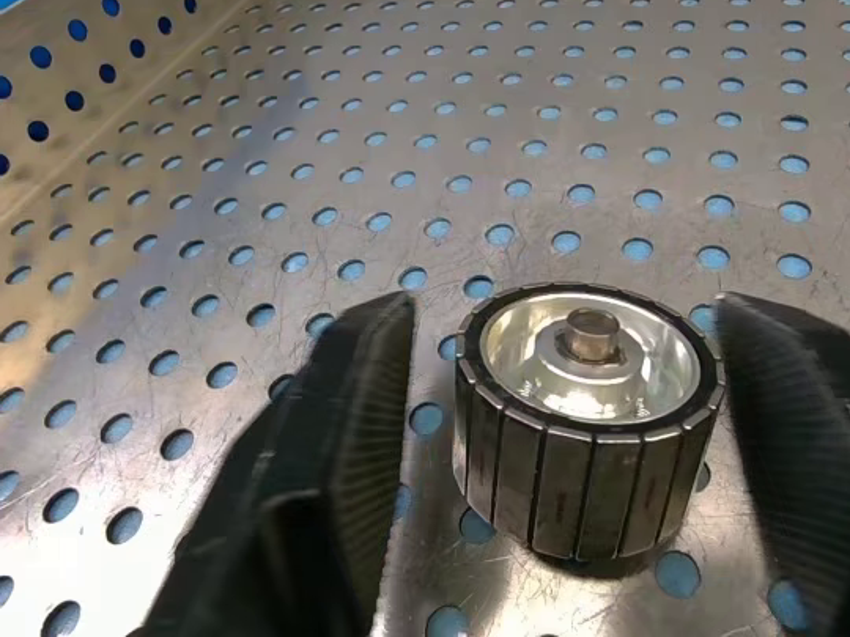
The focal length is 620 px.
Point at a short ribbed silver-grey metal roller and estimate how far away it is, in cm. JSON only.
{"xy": [589, 389], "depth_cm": 8.6}
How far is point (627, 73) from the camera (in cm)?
17.3
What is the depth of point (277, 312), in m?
0.134
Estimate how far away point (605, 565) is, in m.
0.091
